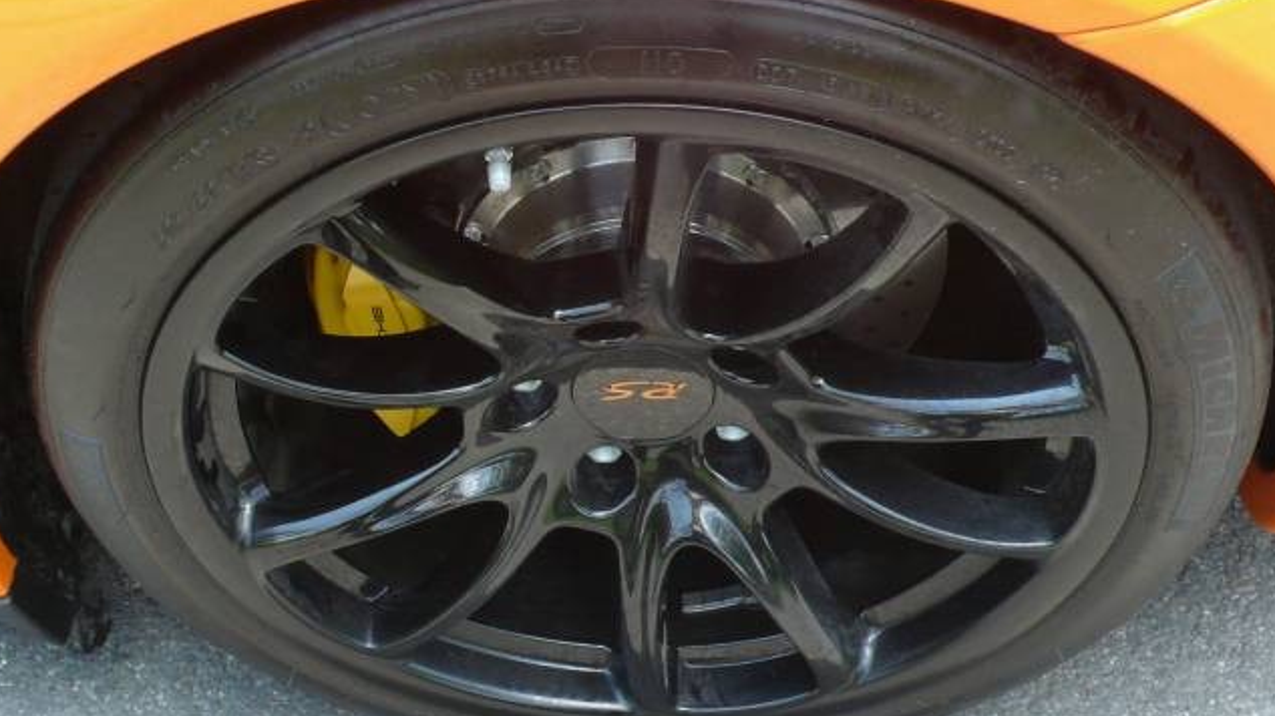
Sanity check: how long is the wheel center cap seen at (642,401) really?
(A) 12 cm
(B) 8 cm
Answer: B
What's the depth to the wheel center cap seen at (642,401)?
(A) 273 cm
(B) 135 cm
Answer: B
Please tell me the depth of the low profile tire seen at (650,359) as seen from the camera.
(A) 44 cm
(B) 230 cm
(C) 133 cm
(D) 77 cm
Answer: C
